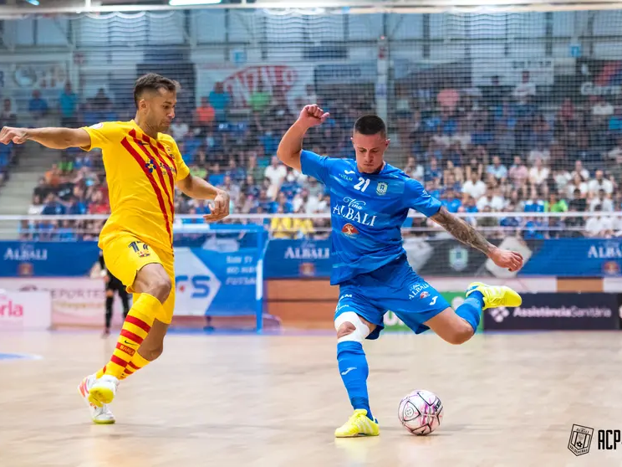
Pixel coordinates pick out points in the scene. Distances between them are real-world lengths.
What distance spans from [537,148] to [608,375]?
38.1ft

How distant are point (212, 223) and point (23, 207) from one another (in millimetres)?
6031

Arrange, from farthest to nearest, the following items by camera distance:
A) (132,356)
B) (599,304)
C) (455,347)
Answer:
(599,304) → (455,347) → (132,356)

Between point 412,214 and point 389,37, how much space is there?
5700mm

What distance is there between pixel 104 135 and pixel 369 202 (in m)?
1.92

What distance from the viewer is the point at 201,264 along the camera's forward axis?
1810 cm

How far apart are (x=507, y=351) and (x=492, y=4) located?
972 cm

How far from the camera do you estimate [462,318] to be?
21.3 feet

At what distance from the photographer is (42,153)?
23.3 metres

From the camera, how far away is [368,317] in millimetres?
6286

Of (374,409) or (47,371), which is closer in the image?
(374,409)

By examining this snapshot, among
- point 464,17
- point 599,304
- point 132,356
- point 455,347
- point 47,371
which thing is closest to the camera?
point 132,356

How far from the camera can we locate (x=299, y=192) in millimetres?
20425

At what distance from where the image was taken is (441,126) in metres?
21.1

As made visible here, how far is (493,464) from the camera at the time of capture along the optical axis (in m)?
4.82

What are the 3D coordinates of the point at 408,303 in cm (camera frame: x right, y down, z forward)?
(66, 47, 629)

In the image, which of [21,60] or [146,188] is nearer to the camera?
[146,188]

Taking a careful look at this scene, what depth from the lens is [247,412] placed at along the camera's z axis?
712cm

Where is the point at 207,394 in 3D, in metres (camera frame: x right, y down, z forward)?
(-0.93, 1.45, 8.35)

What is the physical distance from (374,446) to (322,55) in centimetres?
1758

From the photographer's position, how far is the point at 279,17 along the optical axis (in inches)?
867

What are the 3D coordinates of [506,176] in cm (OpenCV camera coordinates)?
(423, -124, 2002)

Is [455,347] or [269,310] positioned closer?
[455,347]
